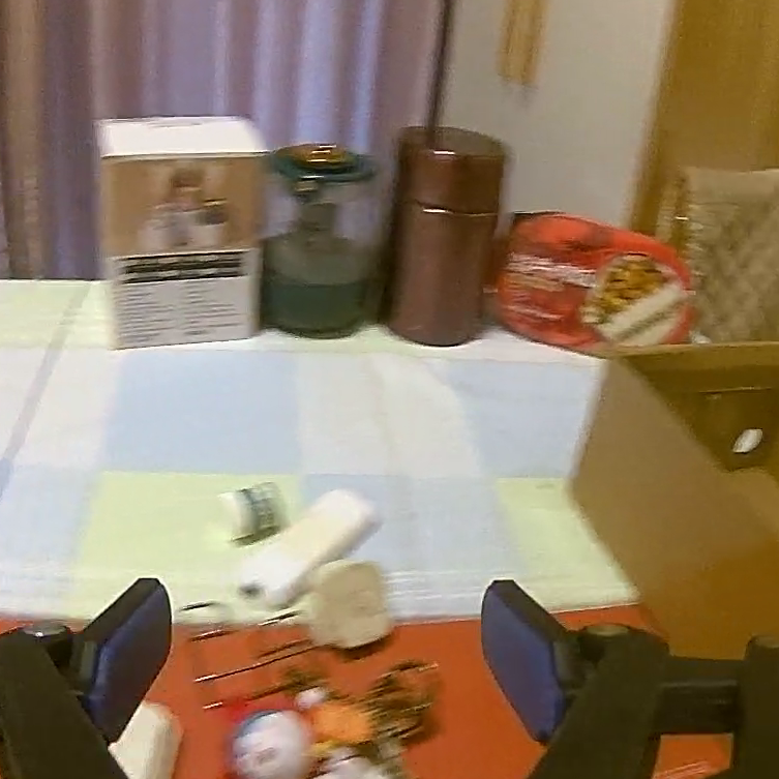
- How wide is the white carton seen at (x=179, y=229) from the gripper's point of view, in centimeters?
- 14.0 centimeters
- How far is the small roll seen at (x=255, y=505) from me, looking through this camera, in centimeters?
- 49.9 centimeters
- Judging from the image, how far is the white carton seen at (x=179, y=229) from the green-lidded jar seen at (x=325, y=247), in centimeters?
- 13.5 centimeters
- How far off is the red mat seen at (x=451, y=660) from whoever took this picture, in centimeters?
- 44.1 centimeters
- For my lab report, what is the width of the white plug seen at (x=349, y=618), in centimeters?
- 5.1 centimeters
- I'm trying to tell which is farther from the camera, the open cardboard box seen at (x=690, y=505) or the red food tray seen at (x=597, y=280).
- The red food tray
